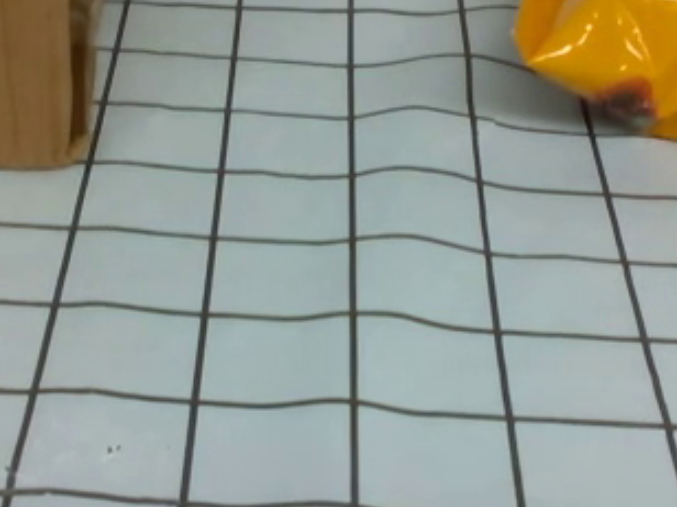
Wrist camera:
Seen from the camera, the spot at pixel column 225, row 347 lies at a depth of 42.1 centimeters.
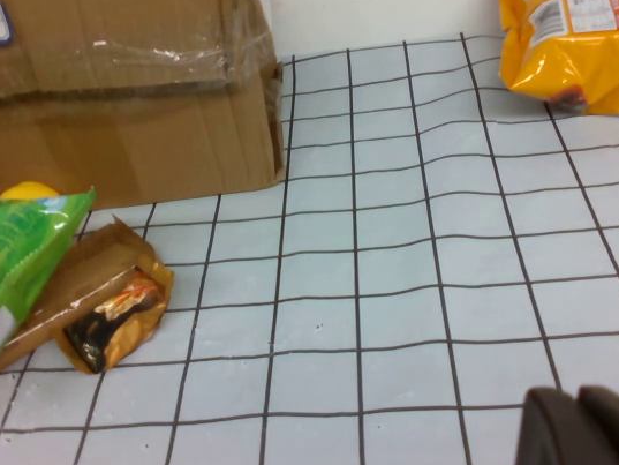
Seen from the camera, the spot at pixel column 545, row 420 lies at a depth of 10.4 centimeters.
